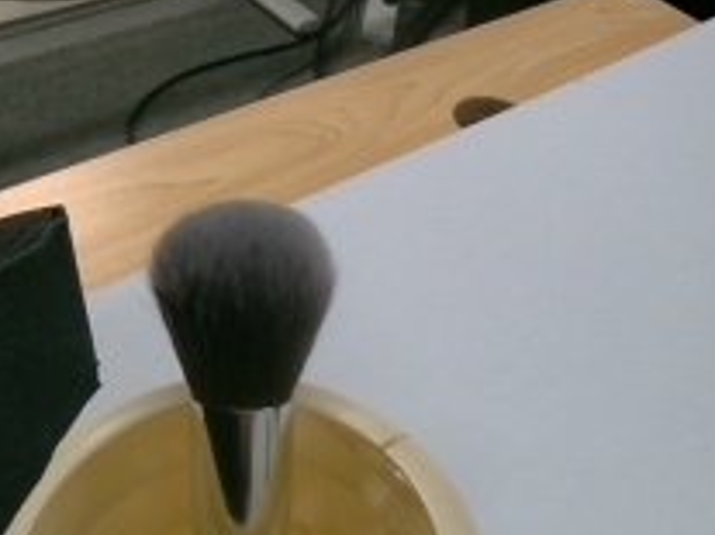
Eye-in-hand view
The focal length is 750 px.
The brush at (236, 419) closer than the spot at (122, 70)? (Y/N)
Y
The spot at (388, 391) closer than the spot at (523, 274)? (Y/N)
Y
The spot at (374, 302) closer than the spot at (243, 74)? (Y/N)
Y
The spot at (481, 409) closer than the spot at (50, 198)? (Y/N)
Y
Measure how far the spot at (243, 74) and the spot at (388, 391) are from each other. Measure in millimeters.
approximately 1464 millimetres
